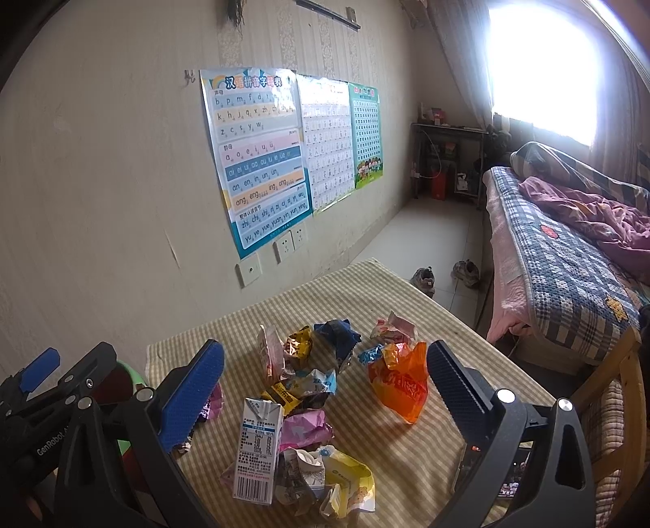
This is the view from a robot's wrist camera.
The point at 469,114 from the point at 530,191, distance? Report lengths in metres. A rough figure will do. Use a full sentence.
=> distance from the point at 469,114 to the point at 530,191 is roughly 1.57 m
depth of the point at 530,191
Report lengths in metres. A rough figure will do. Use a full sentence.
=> The camera's distance to the point at 530,191 comes out to 0.81 m.
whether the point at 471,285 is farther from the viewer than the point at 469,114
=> no
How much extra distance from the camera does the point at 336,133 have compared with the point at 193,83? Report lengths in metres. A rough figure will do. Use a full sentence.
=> The difference in camera distance, the point at 336,133 minus the point at 193,83, is 0.58 m.
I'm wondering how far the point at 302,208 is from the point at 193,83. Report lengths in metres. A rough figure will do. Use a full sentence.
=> The point at 193,83 and the point at 302,208 are 0.62 m apart.
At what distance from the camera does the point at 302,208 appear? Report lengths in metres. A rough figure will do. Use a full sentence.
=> The point at 302,208 sits 0.95 m from the camera.
